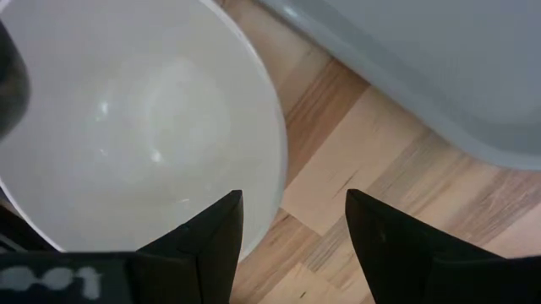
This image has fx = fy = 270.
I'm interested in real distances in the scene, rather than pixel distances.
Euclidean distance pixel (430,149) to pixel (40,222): 0.242 meters
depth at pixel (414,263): 0.064 meters
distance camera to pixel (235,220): 0.089 meters
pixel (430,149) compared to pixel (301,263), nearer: Pixel (430,149)
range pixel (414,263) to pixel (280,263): 0.170 meters
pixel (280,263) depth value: 0.220 meters
